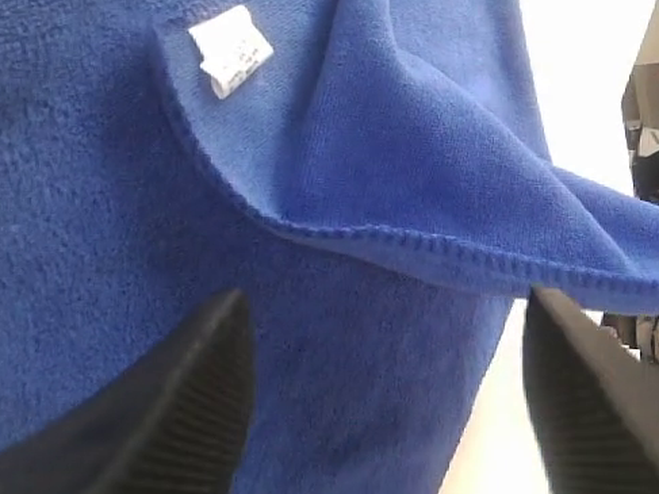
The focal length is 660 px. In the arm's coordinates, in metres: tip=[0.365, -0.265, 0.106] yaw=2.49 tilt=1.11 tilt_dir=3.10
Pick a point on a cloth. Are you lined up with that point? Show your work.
Cloth: at (372, 188)
Where the gripper would land if it went straight down: (113, 322)
Gap right in the image ≈ 0.066 m
Gap up in the image ≈ 0.038 m
Image right, in the arm's axes = (cos(yaw), sin(yaw)) = (cos(2.49), sin(2.49)) = (-0.795, 0.606)
Image up, in the arm's axes = (-sin(yaw), cos(yaw)) = (-0.606, -0.795)
Move = gap right * image right + gap up * image up = 0.066 * (-0.795, 0.606) + 0.038 * (-0.606, -0.795) = (-0.075, 0.010) m
Target = tip + move = (0.365, -0.265) + (-0.075, 0.010) = (0.290, -0.255) m
Distance to move = sqrt((-0.075)^2 + 0.010^2) = 0.076 m
Lined up (within 0.02 m)? 0.076 >= 0.02, so no
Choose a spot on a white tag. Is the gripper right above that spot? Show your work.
White tag: at (234, 48)
Where the gripper would land if it went straight down: (113, 322)
Gap right in the image ≈ 0.026 m
Gap up in the image ≈ 0.074 m
Image right, in the arm's axes = (cos(yaw), sin(yaw)) = (cos(2.49), sin(2.49)) = (-0.795, 0.606)
Image up, in the arm's axes = (-sin(yaw), cos(yaw)) = (-0.606, -0.795)
Move = gap right * image right + gap up * image up = 0.026 * (-0.795, 0.606) + 0.074 * (-0.606, -0.795) = (-0.066, -0.043) m
Target = tip + move = (0.365, -0.265) + (-0.066, -0.043) = (0.299, -0.308) m
Distance to move = sqrt((-0.066)^2 + (-0.043)^2) = 0.079 m
Lined up (within 0.02 m)? 0.079 >= 0.02, so no
